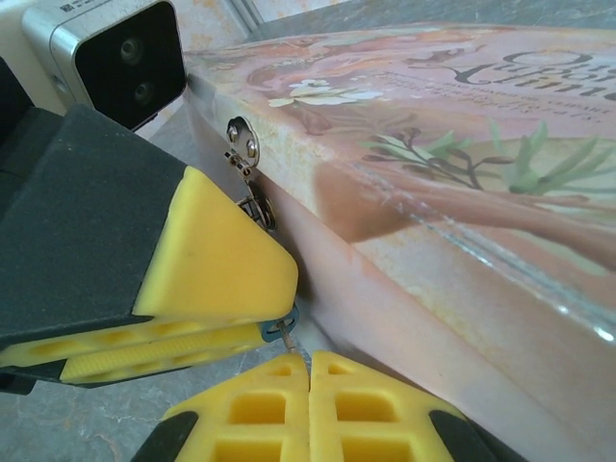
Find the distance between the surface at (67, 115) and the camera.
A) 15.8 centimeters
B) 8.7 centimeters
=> B)
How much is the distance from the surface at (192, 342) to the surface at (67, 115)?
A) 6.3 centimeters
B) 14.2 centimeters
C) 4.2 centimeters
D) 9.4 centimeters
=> A)
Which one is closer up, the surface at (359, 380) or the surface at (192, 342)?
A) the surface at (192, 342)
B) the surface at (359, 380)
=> B)
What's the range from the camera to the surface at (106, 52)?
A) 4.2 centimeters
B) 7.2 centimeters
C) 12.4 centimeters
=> C)
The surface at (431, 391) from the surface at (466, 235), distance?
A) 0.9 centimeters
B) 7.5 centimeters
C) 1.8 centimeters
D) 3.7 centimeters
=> D)
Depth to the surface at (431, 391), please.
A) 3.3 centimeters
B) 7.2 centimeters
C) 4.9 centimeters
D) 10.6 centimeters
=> B)
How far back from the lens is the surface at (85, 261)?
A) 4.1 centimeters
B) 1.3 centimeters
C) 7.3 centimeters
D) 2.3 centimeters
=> C)
